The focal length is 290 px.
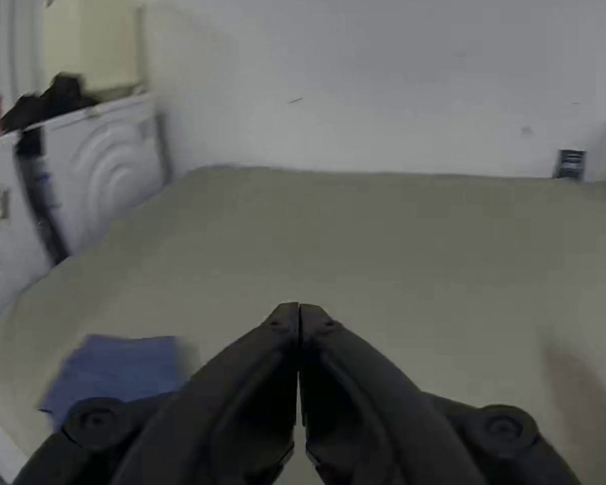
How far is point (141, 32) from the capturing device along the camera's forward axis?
3.026 feet

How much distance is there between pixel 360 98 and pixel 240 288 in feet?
2.724

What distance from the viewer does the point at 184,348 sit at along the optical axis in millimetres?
404

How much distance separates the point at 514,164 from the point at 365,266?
3.110 feet

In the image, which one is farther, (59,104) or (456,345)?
(59,104)

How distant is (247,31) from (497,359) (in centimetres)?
123.3

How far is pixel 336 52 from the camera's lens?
2.908 feet

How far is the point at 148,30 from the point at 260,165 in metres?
0.832

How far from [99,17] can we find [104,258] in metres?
0.886

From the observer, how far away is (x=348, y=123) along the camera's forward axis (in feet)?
3.374

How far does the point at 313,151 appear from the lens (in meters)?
1.115

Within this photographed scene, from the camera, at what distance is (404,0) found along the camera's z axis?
0.727 meters

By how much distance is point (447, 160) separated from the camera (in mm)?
1032

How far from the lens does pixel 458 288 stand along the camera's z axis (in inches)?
19.20

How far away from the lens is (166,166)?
1.282 meters

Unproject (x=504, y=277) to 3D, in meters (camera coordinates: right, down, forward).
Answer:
(0.402, 0.089, 0.489)

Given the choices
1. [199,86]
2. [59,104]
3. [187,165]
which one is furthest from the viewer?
[187,165]

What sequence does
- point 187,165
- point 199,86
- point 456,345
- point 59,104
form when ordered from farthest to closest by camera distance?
point 187,165
point 199,86
point 59,104
point 456,345

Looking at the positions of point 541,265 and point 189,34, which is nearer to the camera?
point 541,265

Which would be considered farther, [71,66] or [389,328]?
[71,66]

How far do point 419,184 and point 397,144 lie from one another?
8.22 inches

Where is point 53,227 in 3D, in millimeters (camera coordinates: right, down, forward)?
(-778, -3, 684)

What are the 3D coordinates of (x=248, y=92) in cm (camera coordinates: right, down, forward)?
(-22.3, -59.2, 102.8)
